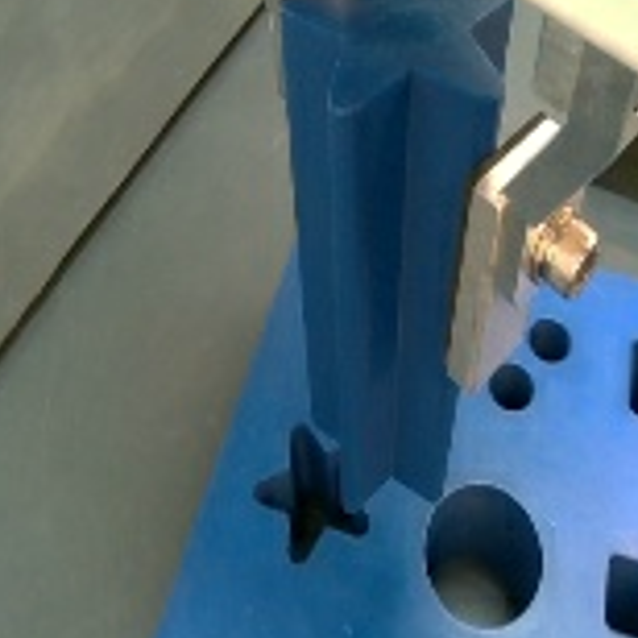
Question: What depth does the camera see the spot at x=292, y=557 at?
Answer: 242 millimetres.

Question: Compared to the spot at x=354, y=10, how much farther from the lens is the spot at x=159, y=76?
Answer: 304 millimetres.

Question: Work out how far the spot at x=126, y=43 is from the camera's viewpoint.
Answer: 425 millimetres.

Question: How far off is the spot at x=258, y=557 from whoever took this picture?
Answer: 237 millimetres.

